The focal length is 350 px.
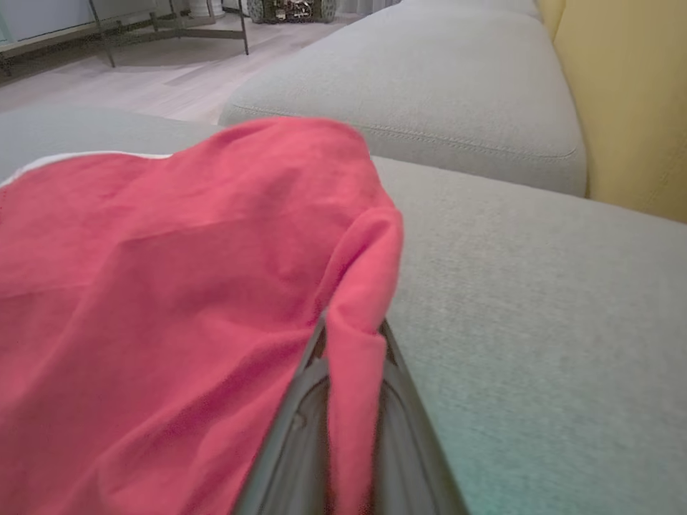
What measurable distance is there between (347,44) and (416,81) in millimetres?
225

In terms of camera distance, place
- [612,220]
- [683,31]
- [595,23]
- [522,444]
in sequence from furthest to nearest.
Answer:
[595,23], [683,31], [612,220], [522,444]

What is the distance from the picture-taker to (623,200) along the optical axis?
0.417 meters

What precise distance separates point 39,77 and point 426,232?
95.57 inches

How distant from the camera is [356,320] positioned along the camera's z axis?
7.7 centimetres

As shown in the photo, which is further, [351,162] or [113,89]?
[113,89]

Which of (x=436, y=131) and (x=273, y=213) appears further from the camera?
(x=436, y=131)

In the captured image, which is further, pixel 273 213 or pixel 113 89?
pixel 113 89

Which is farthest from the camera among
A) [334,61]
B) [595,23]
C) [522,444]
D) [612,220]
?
[595,23]

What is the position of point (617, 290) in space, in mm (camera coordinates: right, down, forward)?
(155, 18, 194)

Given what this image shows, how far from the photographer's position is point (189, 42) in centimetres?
234.0

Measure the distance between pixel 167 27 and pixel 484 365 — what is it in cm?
321.2

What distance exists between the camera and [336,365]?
7.2 cm

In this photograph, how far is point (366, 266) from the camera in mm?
88

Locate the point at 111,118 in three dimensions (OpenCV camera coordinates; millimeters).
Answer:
(-261, -156, 407)

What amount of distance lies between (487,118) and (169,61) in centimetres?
208.9

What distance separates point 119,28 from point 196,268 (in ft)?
9.665

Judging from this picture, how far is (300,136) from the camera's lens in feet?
0.391

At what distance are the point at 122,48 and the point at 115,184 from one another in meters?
2.725

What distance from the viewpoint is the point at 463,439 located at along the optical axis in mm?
130

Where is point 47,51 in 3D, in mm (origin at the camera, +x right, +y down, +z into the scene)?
(-1791, -1252, 2168)

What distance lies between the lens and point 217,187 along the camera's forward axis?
11.1cm

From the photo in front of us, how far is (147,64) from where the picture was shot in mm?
1962
